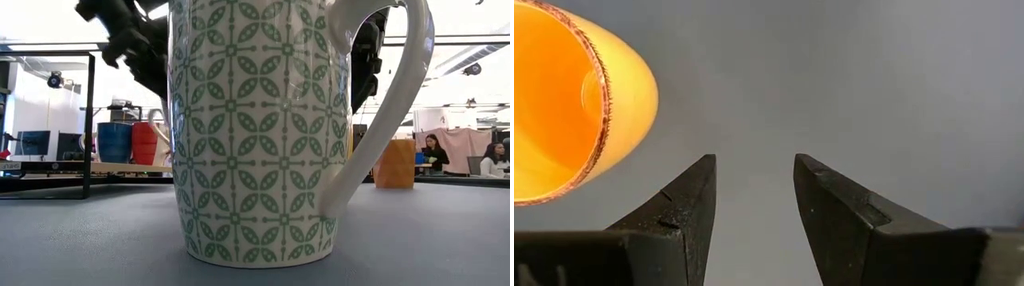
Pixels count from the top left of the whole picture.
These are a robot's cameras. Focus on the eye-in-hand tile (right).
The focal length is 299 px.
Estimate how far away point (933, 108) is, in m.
0.208
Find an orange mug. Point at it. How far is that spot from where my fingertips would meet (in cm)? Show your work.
Where the fingertips would meet: at (765, 173), depth ~ 10.9 cm
Orange mug: at (530, 102), depth ~ 17.0 cm
Forward = object depth - fingertip depth = 17.0 - 10.9 = 6.1 cm
Right of the fingertips ~ -13.0 cm
Down from the fingertips ~ -3.0 cm
Distance = sqrt(forward**2 + right**2 + down**2) = sqrt(6.1**2 + (-13.0)**2 + (-3.0)**2) = 14.7 cm
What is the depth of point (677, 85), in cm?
22.2
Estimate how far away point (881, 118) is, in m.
0.212
